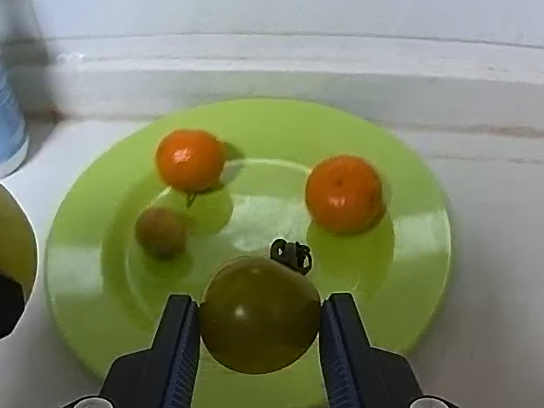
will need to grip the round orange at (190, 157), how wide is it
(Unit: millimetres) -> 41 millimetres
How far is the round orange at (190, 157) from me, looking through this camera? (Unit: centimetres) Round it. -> 31 centimetres
